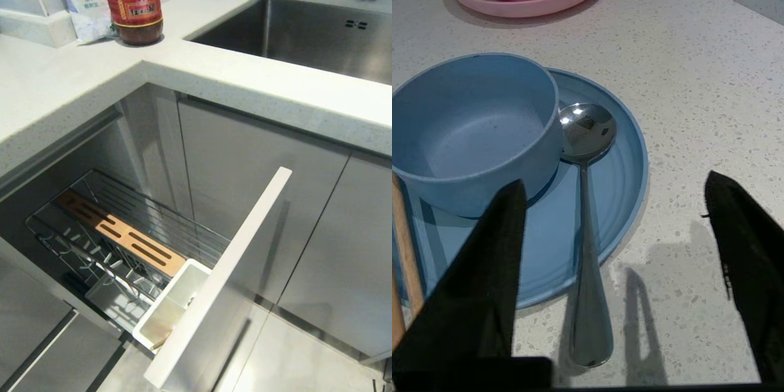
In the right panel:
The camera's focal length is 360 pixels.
How much distance separates the camera from the light blue plate at (601, 190), in inches? -> About 8.7 inches.
Is the blue-grey bowl at (467, 131) in excess of 20 inches from the lens? (yes/no) -> no
20 inches — is the silver spoon at (586, 217) closer than that to the camera? (yes/no) -> yes
Need to know the nearer one: the spot at pixel (501, 145) or the spot at pixel (730, 76). -> The closer one is the spot at pixel (501, 145).
What distance separates the spot at pixel (419, 117) from the camera, in inches? -> It's about 9.2 inches away.
Distance between the light blue plate at (601, 190) and the spot at pixel (489, 38) please
Report lengths in inches. -> ~8.7 inches
Can you tell if the spot at pixel (646, 269) is closer to the camera than the spot at pixel (489, 38)? (yes/no) -> yes
